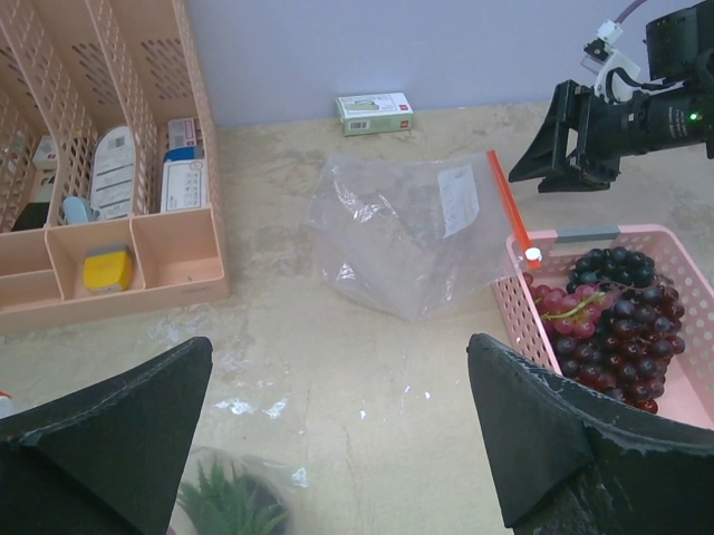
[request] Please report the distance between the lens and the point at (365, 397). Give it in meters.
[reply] 0.451 m
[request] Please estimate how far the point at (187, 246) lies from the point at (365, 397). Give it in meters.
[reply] 0.265 m
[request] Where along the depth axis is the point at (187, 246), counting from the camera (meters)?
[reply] 0.503 m
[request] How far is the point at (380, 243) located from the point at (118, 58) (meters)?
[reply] 0.377 m
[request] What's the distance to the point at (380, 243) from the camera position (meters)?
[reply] 0.566 m
